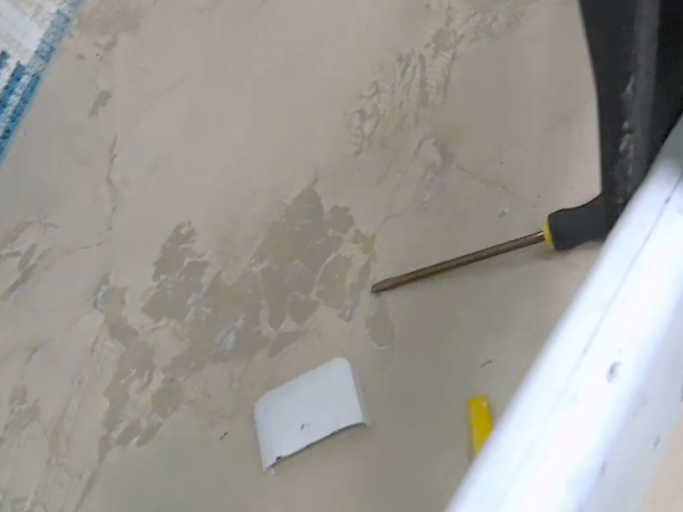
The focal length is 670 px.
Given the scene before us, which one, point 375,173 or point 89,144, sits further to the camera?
point 89,144

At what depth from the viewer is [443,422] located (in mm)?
313

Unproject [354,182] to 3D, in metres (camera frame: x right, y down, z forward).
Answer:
(0.011, -0.041, 0.404)

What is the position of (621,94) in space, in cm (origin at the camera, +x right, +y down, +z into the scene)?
(5.0, -2.7, 11.2)

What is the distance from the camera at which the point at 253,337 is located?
38.7 cm

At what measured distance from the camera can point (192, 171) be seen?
0.47 m

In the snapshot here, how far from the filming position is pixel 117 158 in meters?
0.51

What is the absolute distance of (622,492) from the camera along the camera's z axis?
102 millimetres

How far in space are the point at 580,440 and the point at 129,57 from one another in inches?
21.02

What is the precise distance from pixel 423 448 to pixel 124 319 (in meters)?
0.21

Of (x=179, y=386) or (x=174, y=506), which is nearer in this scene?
(x=174, y=506)

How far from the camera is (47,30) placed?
649 mm

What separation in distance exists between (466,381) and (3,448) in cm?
27.1

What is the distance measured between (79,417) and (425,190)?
0.734 feet

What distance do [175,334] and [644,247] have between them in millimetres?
341

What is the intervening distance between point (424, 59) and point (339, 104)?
0.06 m

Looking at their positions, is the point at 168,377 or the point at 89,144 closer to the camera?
the point at 168,377

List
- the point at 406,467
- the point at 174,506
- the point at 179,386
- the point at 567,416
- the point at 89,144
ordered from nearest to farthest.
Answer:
the point at 567,416
the point at 406,467
the point at 174,506
the point at 179,386
the point at 89,144

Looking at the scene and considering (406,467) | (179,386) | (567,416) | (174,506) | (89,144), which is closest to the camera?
(567,416)

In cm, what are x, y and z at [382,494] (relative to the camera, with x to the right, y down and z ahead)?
(2.1, 10.2, 31.3)

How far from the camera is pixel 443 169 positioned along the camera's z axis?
0.38 metres

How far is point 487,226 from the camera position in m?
0.35

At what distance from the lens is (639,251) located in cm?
10.4
